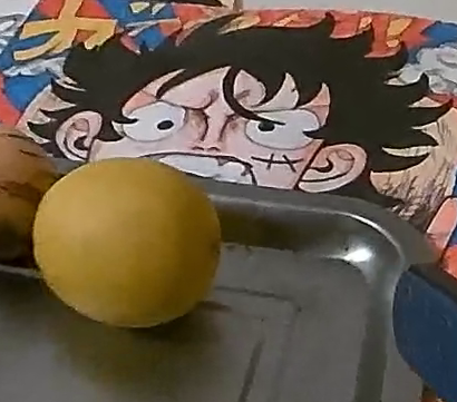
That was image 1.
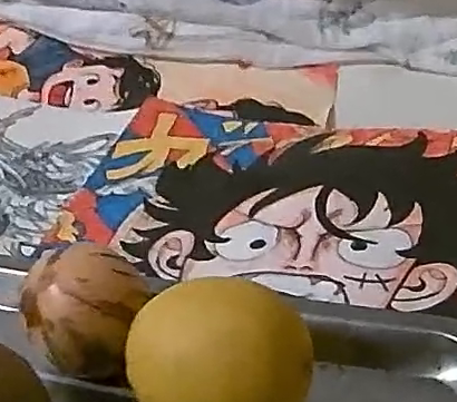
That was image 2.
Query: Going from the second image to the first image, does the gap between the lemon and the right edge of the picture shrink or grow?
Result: Grow
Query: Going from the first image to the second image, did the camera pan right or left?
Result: Left
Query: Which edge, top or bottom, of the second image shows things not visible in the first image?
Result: Top
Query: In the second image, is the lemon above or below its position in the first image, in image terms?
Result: Below
